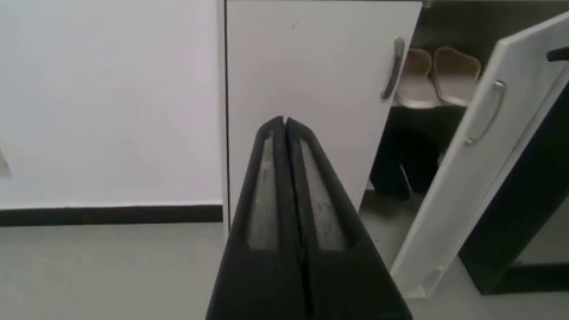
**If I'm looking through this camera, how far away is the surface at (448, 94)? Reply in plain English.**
The picture puts the surface at (448, 94) at a depth of 0.629 m.

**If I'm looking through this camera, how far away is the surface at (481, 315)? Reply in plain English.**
The picture puts the surface at (481, 315) at a depth of 0.967 m.

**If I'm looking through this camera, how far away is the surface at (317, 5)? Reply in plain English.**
The picture puts the surface at (317, 5) at a depth of 0.433 m.

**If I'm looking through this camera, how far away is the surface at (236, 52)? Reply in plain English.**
The picture puts the surface at (236, 52) at a depth of 0.451 m.

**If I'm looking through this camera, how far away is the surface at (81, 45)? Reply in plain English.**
The picture puts the surface at (81, 45) at a depth of 0.682 m.

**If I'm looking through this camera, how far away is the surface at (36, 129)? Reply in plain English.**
The picture puts the surface at (36, 129) at a depth of 0.787 m.

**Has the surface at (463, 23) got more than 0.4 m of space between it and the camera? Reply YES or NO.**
YES

